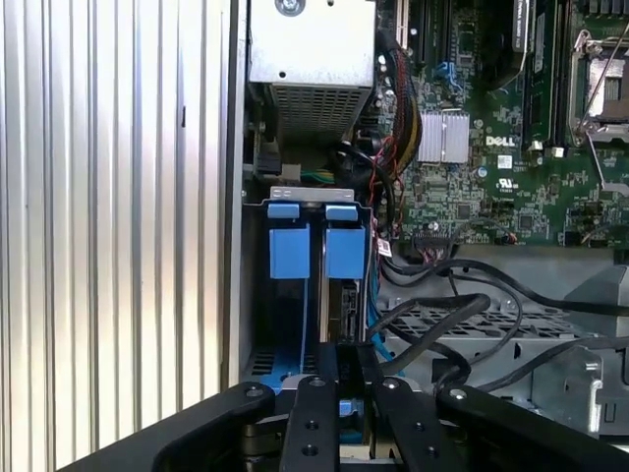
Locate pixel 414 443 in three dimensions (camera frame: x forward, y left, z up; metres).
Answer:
(0.077, -0.020, -0.040)

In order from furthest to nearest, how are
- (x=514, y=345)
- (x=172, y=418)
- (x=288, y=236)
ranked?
(x=514, y=345) → (x=288, y=236) → (x=172, y=418)

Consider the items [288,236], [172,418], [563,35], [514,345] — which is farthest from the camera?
[563,35]

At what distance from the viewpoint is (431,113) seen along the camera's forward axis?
334 mm

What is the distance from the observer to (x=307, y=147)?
1.078 ft

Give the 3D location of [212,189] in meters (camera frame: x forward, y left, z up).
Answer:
(0.353, 0.091, 0.047)

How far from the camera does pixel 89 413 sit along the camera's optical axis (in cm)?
34.9

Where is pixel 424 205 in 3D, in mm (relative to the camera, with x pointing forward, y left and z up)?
(342, -97, 32)

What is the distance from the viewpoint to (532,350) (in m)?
0.269

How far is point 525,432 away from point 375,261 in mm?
201

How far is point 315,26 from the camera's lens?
0.191m

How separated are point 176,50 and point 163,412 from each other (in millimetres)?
329

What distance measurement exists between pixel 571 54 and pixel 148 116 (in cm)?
37.9

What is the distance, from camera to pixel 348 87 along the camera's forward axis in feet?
0.635

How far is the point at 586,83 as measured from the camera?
0.343 meters

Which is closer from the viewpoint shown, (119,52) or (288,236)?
(288,236)

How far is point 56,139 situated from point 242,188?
0.246m

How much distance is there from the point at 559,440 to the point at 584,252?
35.1 centimetres

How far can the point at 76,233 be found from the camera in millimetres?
344

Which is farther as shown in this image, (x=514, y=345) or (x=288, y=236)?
(x=514, y=345)

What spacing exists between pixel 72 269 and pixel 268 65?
0.272 meters

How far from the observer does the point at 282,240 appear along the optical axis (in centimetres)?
20.3

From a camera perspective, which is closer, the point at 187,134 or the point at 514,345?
the point at 514,345
